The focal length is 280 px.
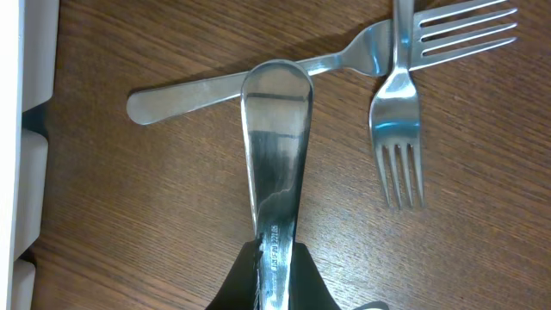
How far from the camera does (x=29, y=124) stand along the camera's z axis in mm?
173

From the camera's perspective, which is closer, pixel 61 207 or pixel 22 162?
pixel 22 162

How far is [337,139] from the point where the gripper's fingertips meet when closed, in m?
0.083

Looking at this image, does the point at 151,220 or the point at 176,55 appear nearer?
the point at 176,55

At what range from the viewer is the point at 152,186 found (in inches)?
6.95

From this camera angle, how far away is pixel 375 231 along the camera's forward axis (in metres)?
0.170

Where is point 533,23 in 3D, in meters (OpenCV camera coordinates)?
(0.123, -0.061, 0.131)

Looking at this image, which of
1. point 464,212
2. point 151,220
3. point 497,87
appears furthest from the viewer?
point 151,220

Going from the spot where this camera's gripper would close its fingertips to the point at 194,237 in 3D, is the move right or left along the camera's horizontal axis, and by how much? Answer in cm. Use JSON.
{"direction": "left", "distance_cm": 5.2}

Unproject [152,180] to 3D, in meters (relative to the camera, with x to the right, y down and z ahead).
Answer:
(-0.076, 0.017, 0.175)

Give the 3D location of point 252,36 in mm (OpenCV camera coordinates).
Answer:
(-11, -61, 145)

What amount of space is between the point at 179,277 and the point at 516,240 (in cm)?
21.5

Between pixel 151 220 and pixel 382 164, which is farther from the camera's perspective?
pixel 151 220

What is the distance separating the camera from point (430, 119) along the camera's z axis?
0.148m

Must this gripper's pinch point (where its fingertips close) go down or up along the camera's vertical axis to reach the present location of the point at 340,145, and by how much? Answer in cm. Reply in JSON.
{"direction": "up", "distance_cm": 4.0}

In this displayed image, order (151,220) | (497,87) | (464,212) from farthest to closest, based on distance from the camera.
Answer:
(151,220) → (464,212) → (497,87)

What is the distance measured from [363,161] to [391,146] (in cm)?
1.7

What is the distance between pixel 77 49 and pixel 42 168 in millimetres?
78

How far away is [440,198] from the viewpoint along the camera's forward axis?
160mm

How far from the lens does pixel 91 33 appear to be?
0.152 meters

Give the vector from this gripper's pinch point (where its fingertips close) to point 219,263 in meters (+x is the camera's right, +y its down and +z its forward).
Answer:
(-0.036, 0.040, 0.094)

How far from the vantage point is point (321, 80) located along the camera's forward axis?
14.8 centimetres

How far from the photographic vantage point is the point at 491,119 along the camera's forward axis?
0.475 feet

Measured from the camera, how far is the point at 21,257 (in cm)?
20.5

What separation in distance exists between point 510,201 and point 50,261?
30.7 cm

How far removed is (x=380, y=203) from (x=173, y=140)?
0.128 m

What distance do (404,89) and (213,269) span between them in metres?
0.164
